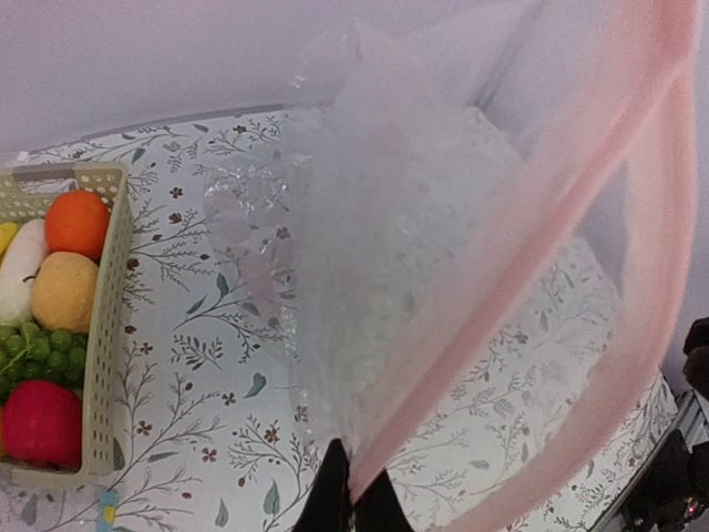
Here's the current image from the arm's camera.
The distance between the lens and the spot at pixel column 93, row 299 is 10.6in.
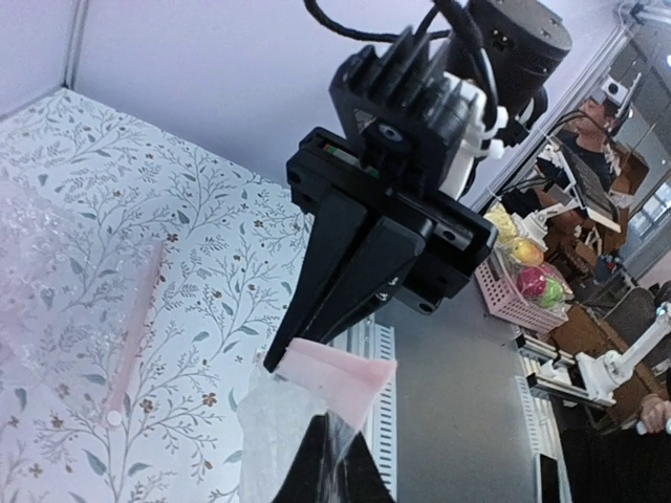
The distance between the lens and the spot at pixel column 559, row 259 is 94.4in.
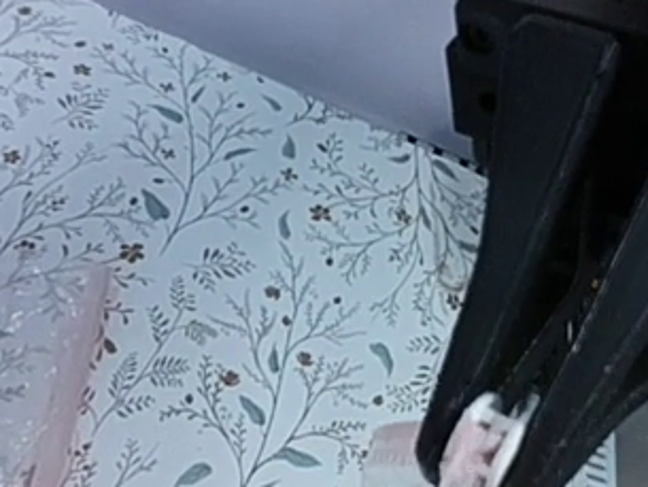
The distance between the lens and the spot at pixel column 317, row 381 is 18.9in.
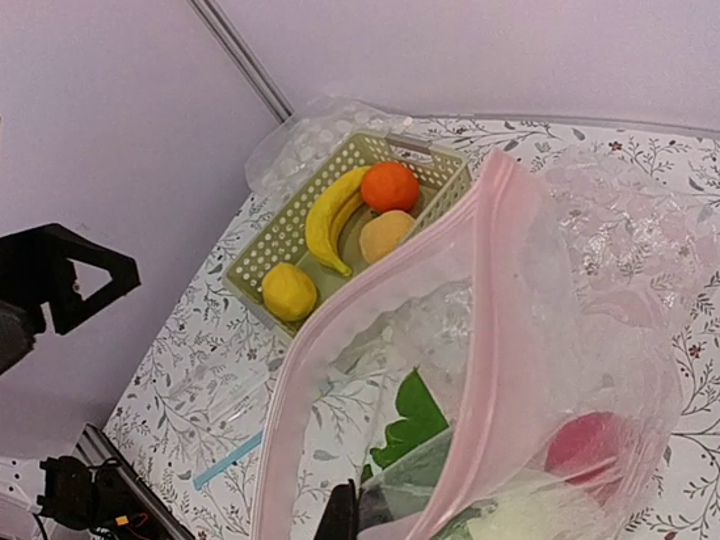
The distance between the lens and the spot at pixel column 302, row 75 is 31.1in.
